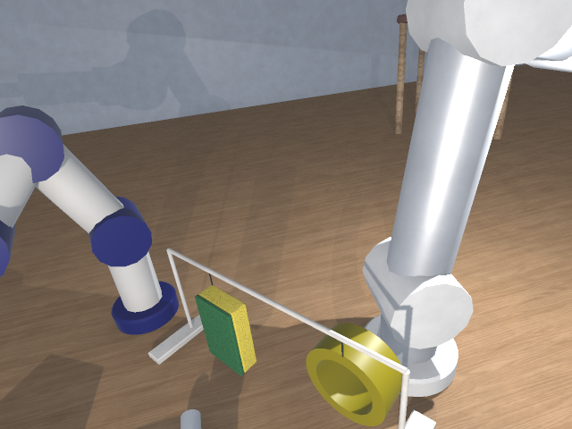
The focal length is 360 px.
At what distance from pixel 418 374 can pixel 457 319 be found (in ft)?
0.333

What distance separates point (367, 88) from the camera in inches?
102.52

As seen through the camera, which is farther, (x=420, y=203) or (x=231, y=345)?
(x=231, y=345)

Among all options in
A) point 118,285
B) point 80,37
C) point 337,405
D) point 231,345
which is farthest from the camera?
point 80,37

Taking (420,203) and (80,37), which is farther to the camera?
(80,37)

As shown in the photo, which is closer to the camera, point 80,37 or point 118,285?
point 118,285

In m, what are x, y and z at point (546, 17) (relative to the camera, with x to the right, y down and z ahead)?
(0.217, -0.164, 0.300)

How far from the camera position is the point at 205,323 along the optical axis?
1.717 ft

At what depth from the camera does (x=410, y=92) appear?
7.689ft

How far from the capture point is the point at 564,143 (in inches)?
50.79

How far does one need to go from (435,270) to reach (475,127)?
0.172m

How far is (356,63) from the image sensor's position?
251.4 centimetres

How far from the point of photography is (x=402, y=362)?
1.682 ft

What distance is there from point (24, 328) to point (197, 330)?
1.178 ft

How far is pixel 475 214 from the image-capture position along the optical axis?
3.019 feet

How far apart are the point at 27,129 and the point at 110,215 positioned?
0.536ft

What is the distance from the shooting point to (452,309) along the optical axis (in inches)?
17.46

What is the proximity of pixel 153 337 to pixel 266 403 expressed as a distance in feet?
0.840

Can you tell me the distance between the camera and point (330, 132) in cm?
170.2

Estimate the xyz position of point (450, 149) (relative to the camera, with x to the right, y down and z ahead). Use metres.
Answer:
(0.168, -0.066, 0.369)

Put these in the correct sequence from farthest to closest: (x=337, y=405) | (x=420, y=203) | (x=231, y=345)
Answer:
1. (x=231, y=345)
2. (x=337, y=405)
3. (x=420, y=203)

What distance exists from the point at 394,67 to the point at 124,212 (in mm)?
2500

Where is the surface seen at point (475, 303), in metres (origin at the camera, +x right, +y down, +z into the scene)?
(0.339, 0.159, 0.647)
